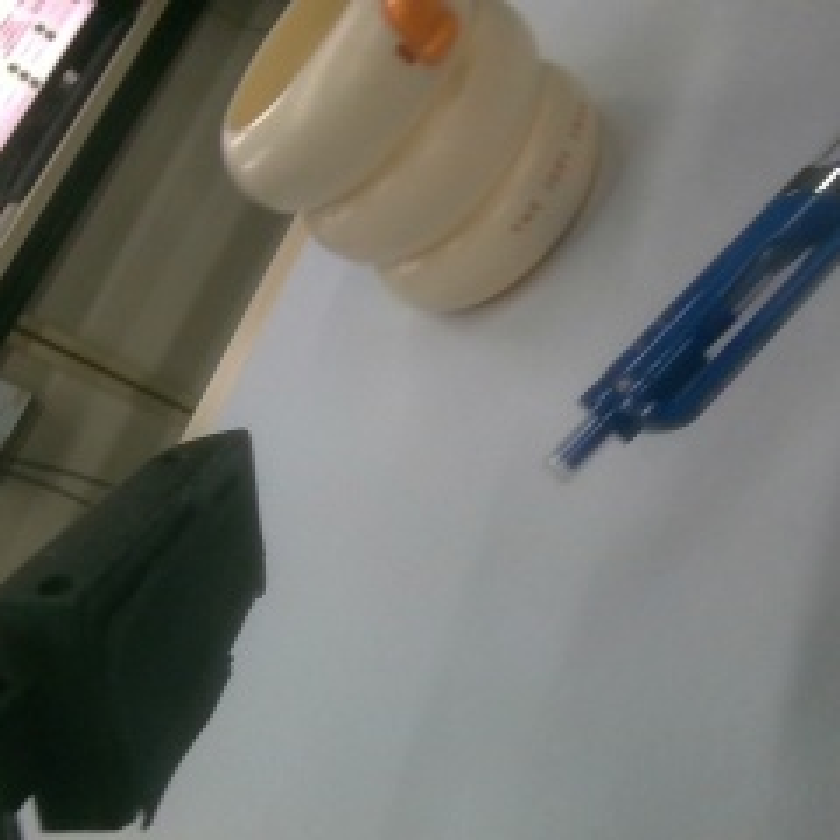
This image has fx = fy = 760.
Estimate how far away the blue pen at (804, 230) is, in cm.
11.4
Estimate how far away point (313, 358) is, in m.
0.36
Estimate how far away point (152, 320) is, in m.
1.44
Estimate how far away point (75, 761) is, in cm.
6.4
